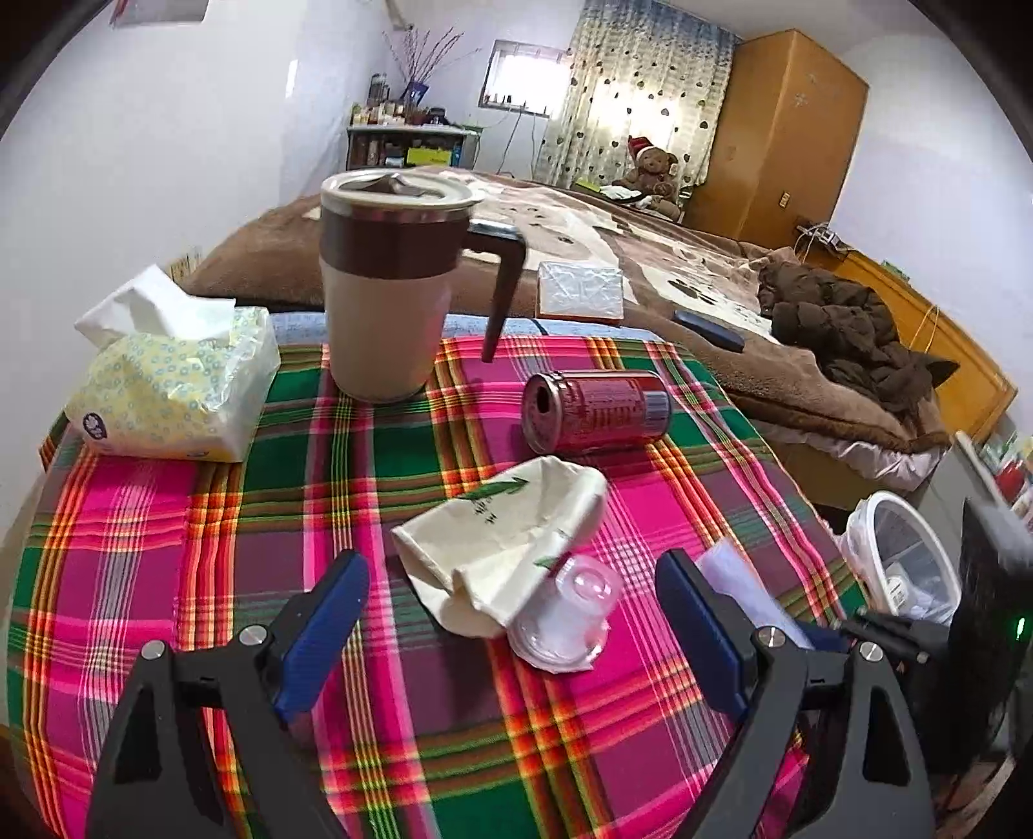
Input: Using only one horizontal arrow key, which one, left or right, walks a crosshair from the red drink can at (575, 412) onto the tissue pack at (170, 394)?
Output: left
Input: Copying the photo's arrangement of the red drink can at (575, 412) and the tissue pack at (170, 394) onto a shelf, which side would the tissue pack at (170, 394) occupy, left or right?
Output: left
